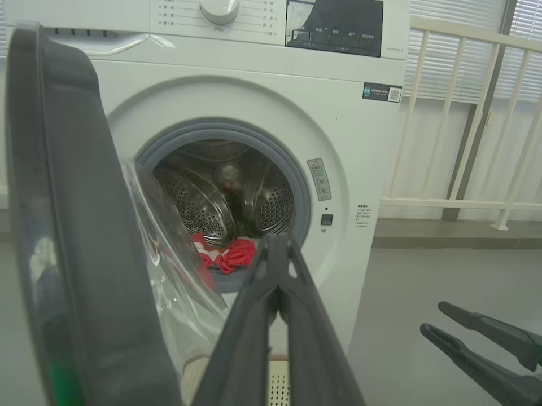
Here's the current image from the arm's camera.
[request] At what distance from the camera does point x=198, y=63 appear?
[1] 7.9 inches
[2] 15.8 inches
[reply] [2]
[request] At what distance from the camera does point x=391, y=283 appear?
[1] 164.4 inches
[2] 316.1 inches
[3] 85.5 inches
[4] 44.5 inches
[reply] [4]
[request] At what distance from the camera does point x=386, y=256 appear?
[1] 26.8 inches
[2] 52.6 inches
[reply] [2]
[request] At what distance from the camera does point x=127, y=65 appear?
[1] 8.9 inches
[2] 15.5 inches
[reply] [2]
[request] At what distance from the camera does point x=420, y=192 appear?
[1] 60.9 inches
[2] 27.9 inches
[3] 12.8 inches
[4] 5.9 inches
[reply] [1]
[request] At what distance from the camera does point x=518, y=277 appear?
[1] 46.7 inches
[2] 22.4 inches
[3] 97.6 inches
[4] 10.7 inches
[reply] [1]
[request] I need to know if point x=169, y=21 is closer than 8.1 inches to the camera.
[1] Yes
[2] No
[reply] [2]
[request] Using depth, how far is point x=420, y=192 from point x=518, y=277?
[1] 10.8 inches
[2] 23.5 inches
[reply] [2]
